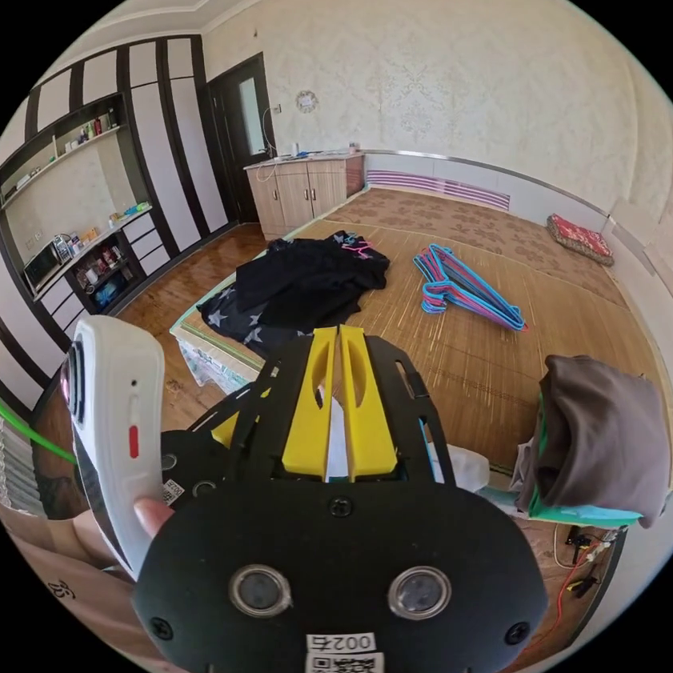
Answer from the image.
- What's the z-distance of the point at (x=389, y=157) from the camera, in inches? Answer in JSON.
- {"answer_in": 71.0}
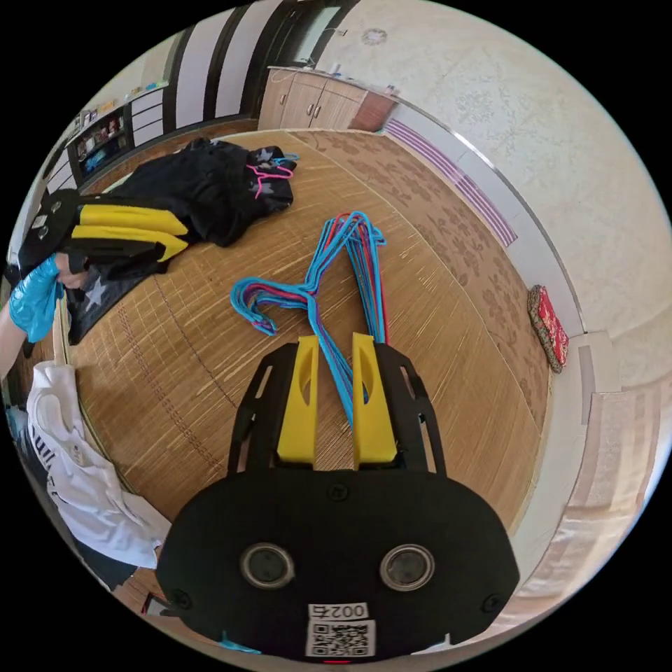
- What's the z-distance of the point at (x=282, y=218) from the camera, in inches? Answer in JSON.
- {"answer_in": 18.8}
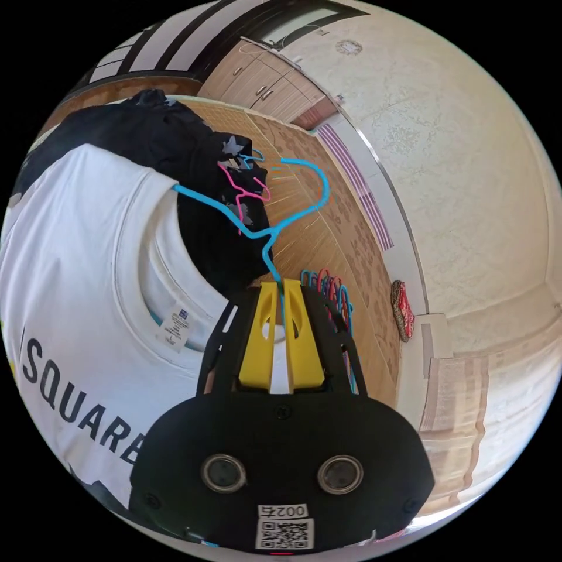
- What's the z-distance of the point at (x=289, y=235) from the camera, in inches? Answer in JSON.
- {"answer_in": 19.8}
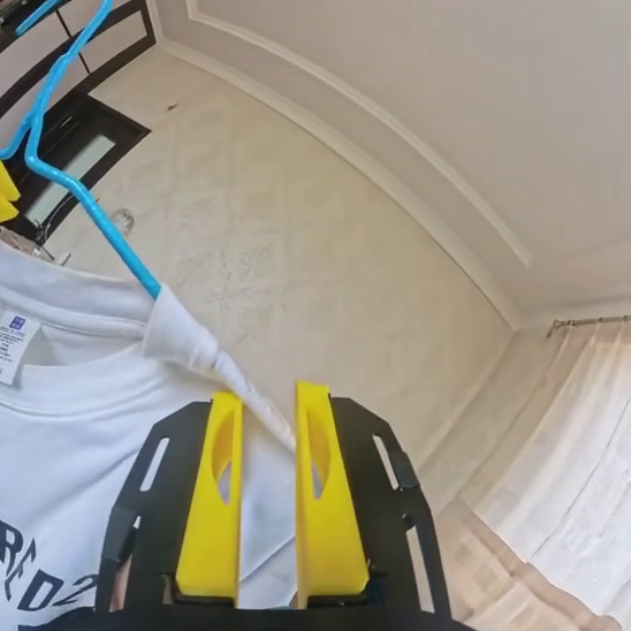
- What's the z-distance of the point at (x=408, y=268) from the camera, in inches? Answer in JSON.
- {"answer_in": 122.4}
